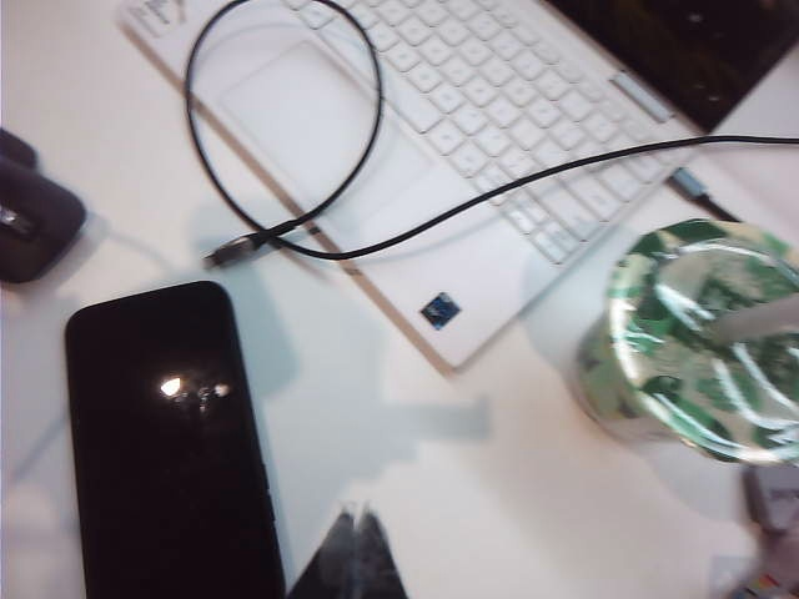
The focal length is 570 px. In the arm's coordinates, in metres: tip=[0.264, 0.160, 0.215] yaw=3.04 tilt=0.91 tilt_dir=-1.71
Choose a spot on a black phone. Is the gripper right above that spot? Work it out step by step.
Black phone: pixel (176, 506)
Where the gripper would land: (371, 513)
Offset right in the image: about -0.087 m
Offset up in the image: about 0.001 m
Image right, in the arm's axes = (cos(yaw), sin(yaw)) = (cos(3.04), sin(3.04)) = (-0.995, 0.101)
Image up, in the arm's axes = (-sin(yaw), cos(yaw)) = (-0.101, -0.995)
Move = offset right * image right + offset up * image up = -0.087 * (-0.995, 0.101) + 0.001 * (-0.101, -0.995) = (0.086, -0.010) m
Target = tip + move = (0.264, 0.160) + (0.086, -0.010) = (0.350, 0.150) m
Distance to move = sqrt(0.086^2 + (-0.010)^2) = 0.087 m
Lined up (within 0.02 m)? 0.087 >= 0.02, so no
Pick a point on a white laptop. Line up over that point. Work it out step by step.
White laptop: pixel (501, 92)
Where the gripper would land: (371, 513)
Offset right in the image: about 0.067 m
Offset up in the image: about 0.238 m
Image right, in the arm's axes = (cos(yaw), sin(yaw)) = (cos(3.04), sin(3.04)) = (-0.995, 0.101)
Image up, in the arm's axes = (-sin(yaw), cos(yaw)) = (-0.101, -0.995)
Move = offset right * image right + offset up * image up = 0.067 * (-0.995, 0.101) + 0.238 * (-0.101, -0.995) = (-0.091, -0.230) m
Target = tip + move = (0.264, 0.160) + (-0.091, -0.230) = (0.173, -0.070) m
Distance to move = sqrt((-0.091)^2 + (-0.230)^2) = 0.247 m
Lined up before moving (within 0.02 m)? 0.247 >= 0.02, so no
